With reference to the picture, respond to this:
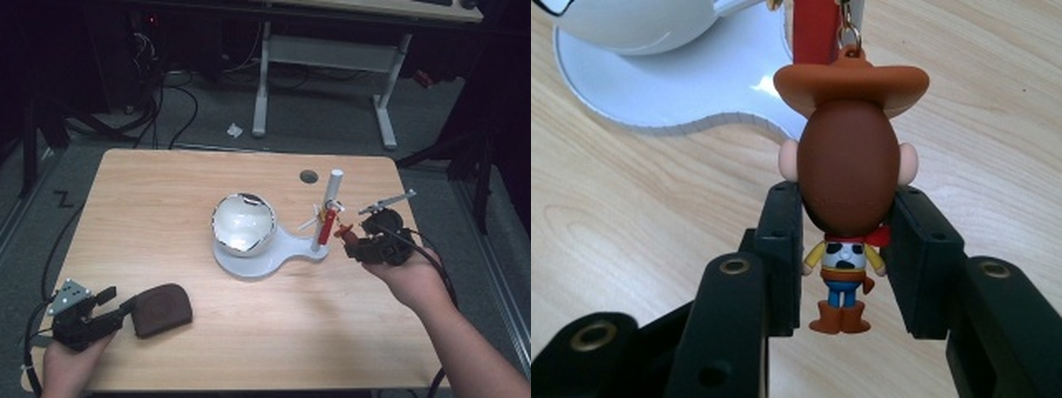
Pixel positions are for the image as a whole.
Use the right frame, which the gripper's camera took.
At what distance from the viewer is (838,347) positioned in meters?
0.221

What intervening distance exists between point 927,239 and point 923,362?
6.93 inches

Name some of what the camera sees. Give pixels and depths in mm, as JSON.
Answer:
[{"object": "small cowboy toy", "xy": [848, 177], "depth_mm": 91}]

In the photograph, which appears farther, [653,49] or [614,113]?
[614,113]

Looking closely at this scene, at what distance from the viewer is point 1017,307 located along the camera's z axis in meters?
0.059

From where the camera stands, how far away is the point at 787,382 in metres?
0.218

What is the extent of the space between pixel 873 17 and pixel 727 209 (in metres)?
0.183

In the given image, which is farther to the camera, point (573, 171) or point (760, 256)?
point (573, 171)

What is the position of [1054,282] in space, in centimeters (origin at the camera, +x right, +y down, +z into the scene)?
(16.5, 5.4, 22.1)

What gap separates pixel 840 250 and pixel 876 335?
151 millimetres

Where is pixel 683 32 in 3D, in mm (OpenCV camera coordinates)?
(-69, -102, 222)

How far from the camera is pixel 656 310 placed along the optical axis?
9.15 inches

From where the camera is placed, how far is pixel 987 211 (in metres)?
0.234

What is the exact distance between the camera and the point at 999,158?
24.2 centimetres

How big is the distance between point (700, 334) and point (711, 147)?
21.4 centimetres

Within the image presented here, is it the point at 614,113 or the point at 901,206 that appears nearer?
the point at 901,206

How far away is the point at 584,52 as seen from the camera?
0.265 meters

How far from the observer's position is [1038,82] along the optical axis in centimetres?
25.4
